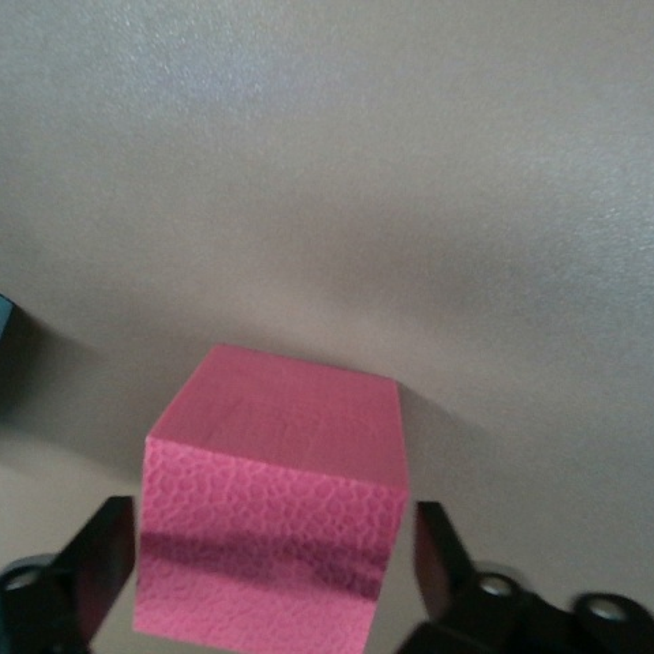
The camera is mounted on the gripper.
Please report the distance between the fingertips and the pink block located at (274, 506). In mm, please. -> 49
